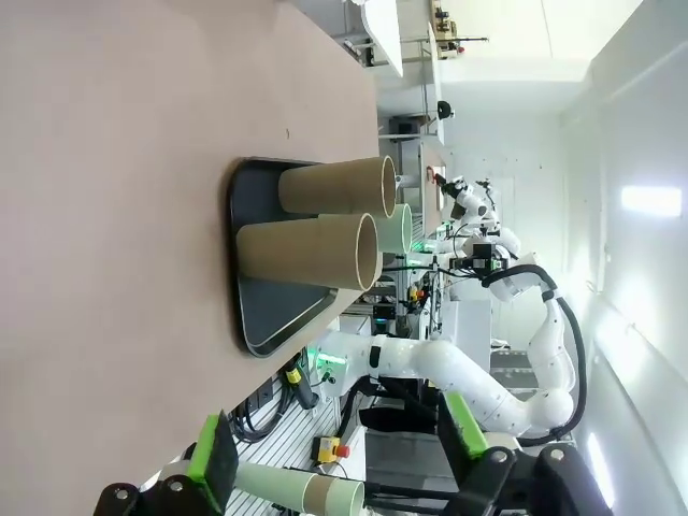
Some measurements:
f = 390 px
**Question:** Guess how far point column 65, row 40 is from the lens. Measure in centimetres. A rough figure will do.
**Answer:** 20 centimetres

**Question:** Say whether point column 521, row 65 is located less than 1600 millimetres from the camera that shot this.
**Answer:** no

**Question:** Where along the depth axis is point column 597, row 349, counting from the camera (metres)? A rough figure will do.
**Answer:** 3.76 metres

